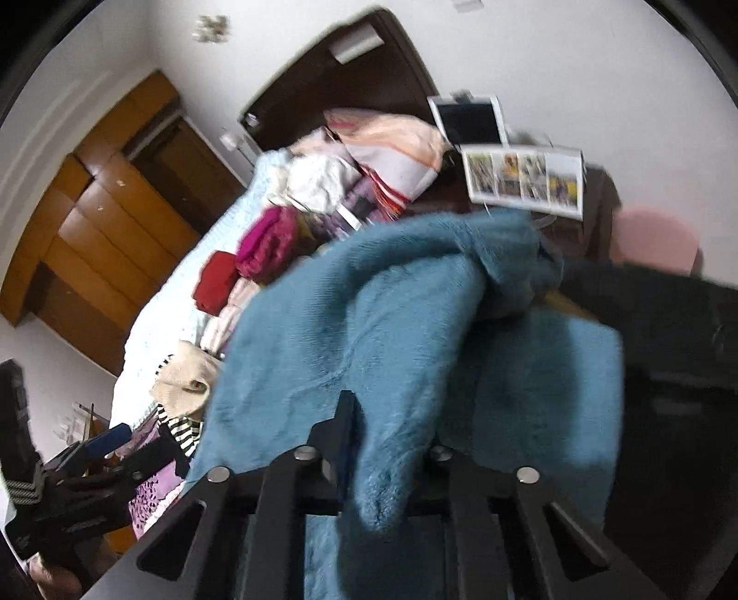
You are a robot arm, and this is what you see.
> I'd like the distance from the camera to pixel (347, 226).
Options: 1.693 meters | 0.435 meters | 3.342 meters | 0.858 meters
0.858 meters
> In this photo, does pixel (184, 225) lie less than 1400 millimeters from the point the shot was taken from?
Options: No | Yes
No
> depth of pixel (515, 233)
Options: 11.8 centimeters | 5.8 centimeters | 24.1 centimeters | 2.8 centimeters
11.8 centimeters
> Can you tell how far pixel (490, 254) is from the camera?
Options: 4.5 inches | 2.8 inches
4.5 inches
